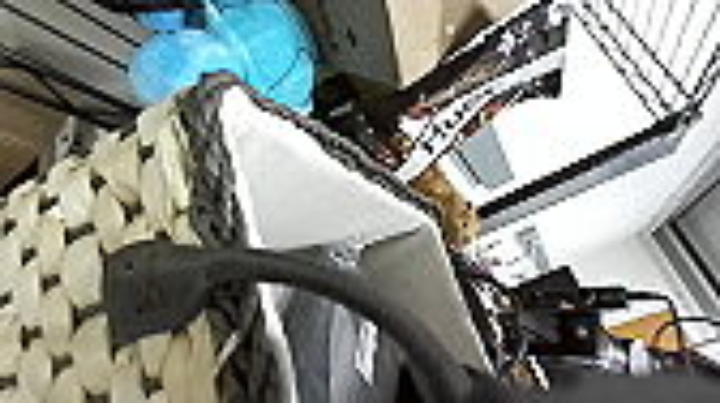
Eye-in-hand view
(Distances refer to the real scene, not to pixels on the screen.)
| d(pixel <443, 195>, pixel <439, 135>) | 19.7 centimeters. |
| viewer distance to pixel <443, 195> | 63.5 centimeters. |
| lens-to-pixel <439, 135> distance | 45.4 centimeters. |
